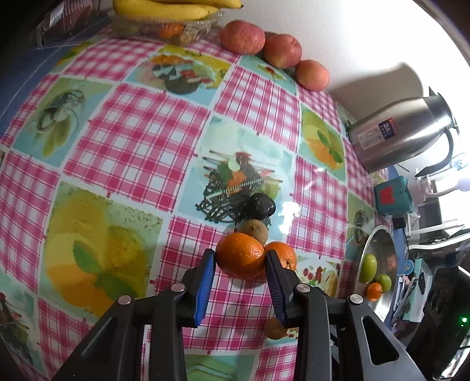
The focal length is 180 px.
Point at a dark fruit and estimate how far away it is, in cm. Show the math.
Position in the image: (260, 207)
Endpoints: (250, 217), (269, 197)
Size in the image = √((269 − 250)² + (217 − 197)²) = 28 px
True size ≈ 2.7 cm
Depth = focal length × true size / size in the image = 180 × 2.7 / 28 = 17.4 cm
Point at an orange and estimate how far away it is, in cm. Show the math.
Position in the image: (238, 253)
Endpoints: (231, 275), (249, 236)
Size in the image = √((249 − 231)² + (275 − 236)²) = 43 px
True size ≈ 2.9 cm
Depth = focal length × true size / size in the image = 180 × 2.9 / 43 = 12.1 cm
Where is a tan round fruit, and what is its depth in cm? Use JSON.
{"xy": [275, 331], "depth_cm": 14.6}
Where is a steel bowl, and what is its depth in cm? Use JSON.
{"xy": [379, 243], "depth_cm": 28.7}
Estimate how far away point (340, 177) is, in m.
0.27
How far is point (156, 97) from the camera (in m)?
0.16
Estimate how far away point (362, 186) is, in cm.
30.2
